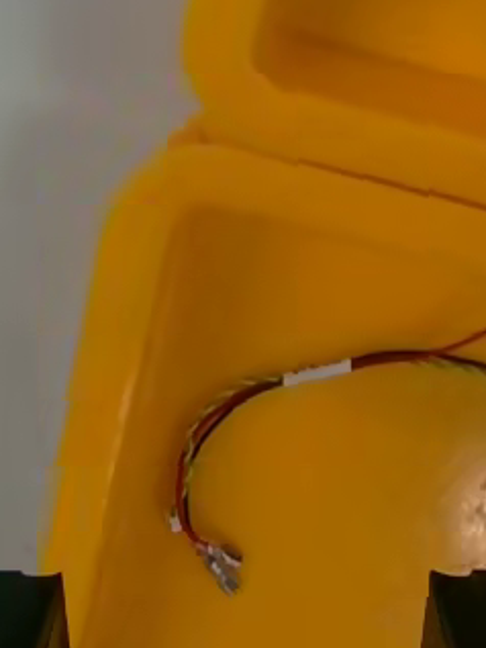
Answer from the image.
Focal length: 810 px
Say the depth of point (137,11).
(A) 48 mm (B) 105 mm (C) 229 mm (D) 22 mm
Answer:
(C)
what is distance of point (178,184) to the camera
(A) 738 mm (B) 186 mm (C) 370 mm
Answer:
(B)
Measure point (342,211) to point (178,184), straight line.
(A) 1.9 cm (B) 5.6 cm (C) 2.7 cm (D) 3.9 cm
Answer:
(D)
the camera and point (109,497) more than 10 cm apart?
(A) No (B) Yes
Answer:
(B)
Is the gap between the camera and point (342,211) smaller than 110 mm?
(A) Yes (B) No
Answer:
(B)
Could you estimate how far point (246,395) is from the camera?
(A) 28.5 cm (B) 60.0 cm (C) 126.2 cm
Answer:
(A)
